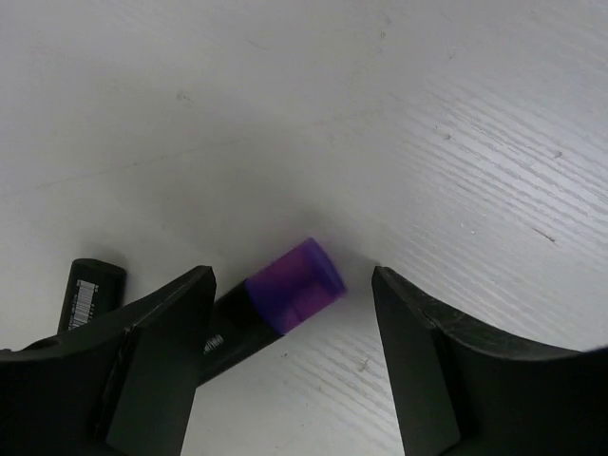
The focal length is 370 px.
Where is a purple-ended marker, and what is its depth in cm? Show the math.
Position in the image: (300, 284)
Opposite edges: (239, 283), (276, 339)
Span in pixels = sqrt((276 - 239)^2 + (339 - 283)^2) = 67 px
Actual span: about 2.6 cm
Depth = focal length * actual span / span in pixels = 370 * 2.6 / 67 = 14.4 cm
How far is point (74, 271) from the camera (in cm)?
15.9
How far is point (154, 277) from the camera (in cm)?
16.4
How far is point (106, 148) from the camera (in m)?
0.157
